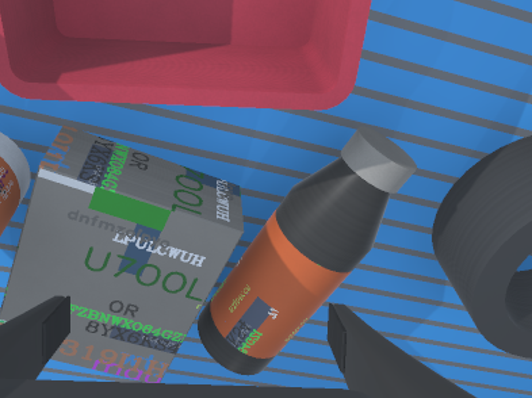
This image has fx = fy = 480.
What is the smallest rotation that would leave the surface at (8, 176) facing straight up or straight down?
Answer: 90°
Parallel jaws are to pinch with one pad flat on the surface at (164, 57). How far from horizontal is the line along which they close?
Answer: 0°
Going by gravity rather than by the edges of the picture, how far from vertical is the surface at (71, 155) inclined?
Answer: 0°
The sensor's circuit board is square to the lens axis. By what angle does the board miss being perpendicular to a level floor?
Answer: 55°
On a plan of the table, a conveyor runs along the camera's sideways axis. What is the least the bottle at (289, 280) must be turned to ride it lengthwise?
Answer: 59°
